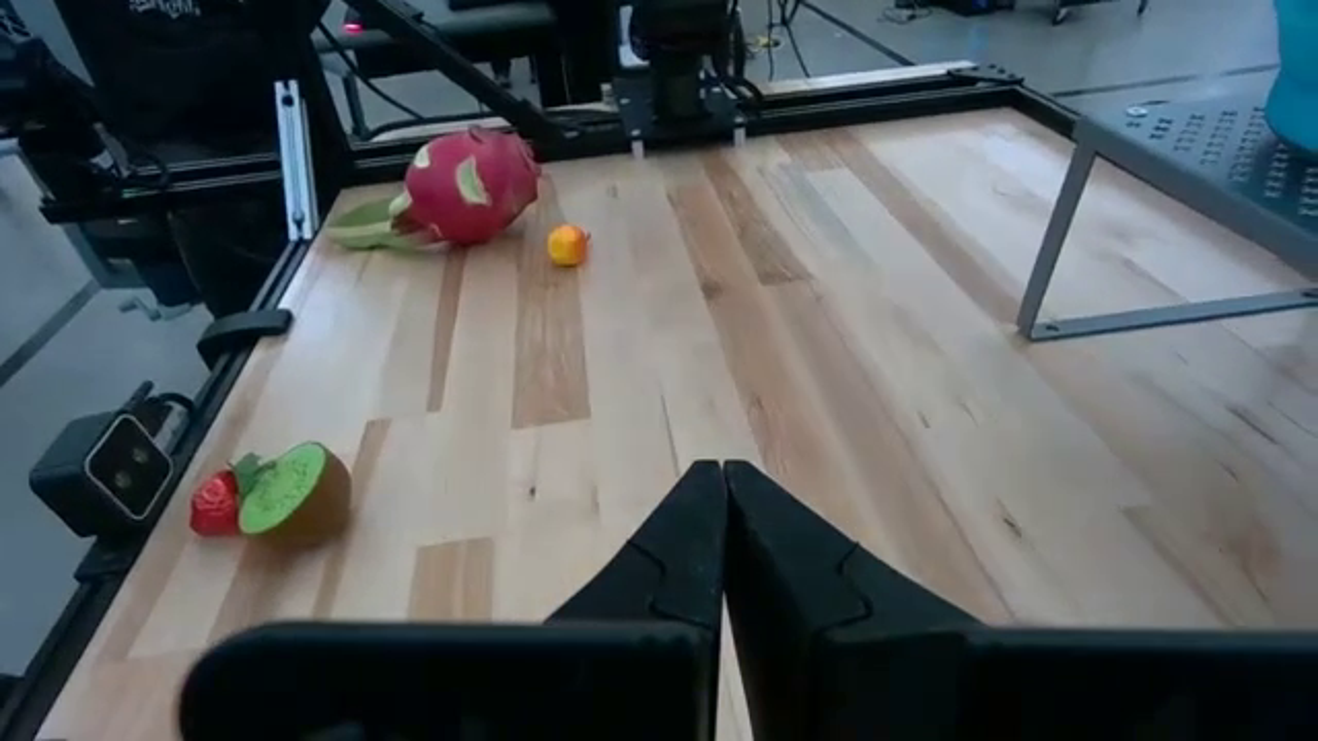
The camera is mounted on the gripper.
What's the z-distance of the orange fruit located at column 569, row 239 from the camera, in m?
Roughly 0.517 m.
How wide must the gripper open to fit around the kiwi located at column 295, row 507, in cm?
5.0 cm
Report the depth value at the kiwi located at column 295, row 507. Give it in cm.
Looks like 30.5 cm.
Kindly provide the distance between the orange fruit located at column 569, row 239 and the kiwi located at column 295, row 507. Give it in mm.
286 mm
